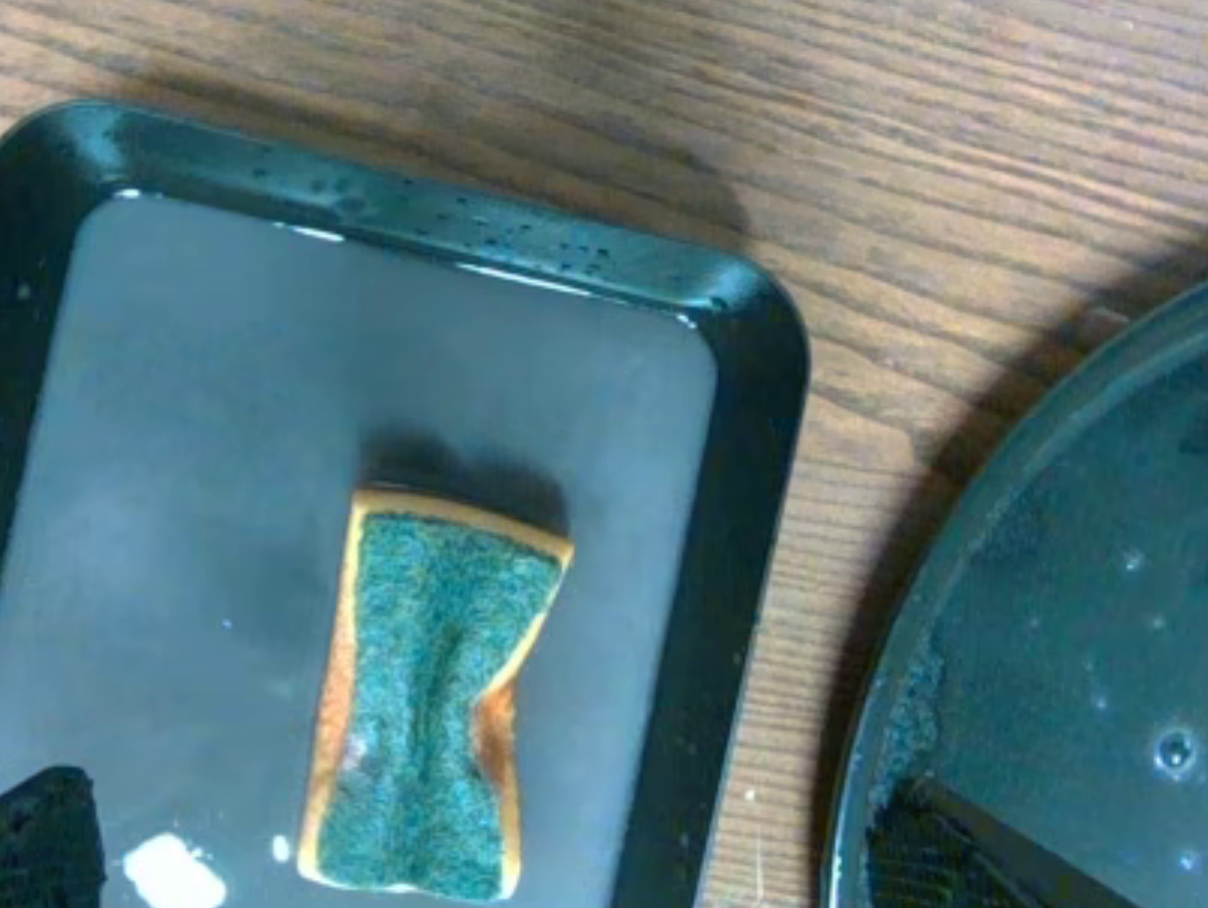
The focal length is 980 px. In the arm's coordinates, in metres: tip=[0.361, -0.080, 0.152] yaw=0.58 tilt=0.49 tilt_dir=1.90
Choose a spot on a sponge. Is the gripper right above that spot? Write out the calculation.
Sponge: pixel (452, 569)
Spot straight below the gripper: (408, 634)
Offset right in the picture ≈ 0.010 m
Offset up in the picture ≈ 0.015 m
Picture right, in the arm's axes = (cos(yaw), sin(yaw)) = (cos(0.58), sin(0.58)) = (0.836, 0.548)
Picture up, in the arm's axes = (-sin(yaw), cos(yaw)) = (-0.548, 0.836)
Move = offset right · picture right + offset up · picture up = 0.010 · (0.836, 0.548) + 0.015 · (-0.548, 0.836) = (0.000, 0.018) m
Target = tip + move = (0.361, -0.080) + (0.000, 0.018) = (0.361, -0.062) m
Length of the move = √(0.000² + 0.018²) = 0.018 m
Lined up (within 0.02 m)? 0.018 < 0.02, so yes
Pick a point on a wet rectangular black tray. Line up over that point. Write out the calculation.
Wet rectangular black tray: pixel (262, 326)
Spot straight below the gripper: (408, 634)
Offset right in the picture ≈ -0.036 m
Offset up in the picture ≈ 0.074 m
Picture right, in the arm's axes = (cos(yaw), sin(yaw)) = (cos(0.58), sin(0.58)) = (0.836, 0.548)
Picture up, in the arm's axes = (-sin(yaw), cos(yaw)) = (-0.548, 0.836)
Move = offset right · picture right + offset up · picture up = -0.036 · (0.836, 0.548) + 0.074 · (-0.548, 0.836) = (-0.071, 0.042) m
Target = tip + move = (0.361, -0.080) + (-0.071, 0.042) = (0.290, -0.038) m
Length of the move = √((-0.071)² + 0.042²) = 0.082 m
Lined up to begin with (within 0.02 m)? 0.082 ≥ 0.02, so no
